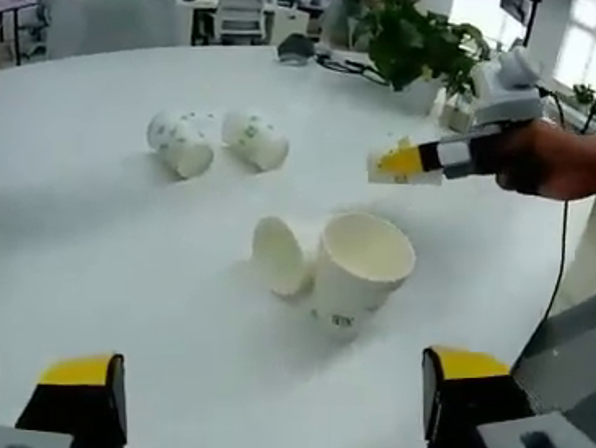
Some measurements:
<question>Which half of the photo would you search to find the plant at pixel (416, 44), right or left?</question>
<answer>right</answer>
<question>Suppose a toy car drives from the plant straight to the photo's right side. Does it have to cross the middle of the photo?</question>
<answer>no</answer>
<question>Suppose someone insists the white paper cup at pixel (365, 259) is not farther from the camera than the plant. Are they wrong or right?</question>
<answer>right</answer>
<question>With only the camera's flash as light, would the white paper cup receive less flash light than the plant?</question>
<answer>no</answer>
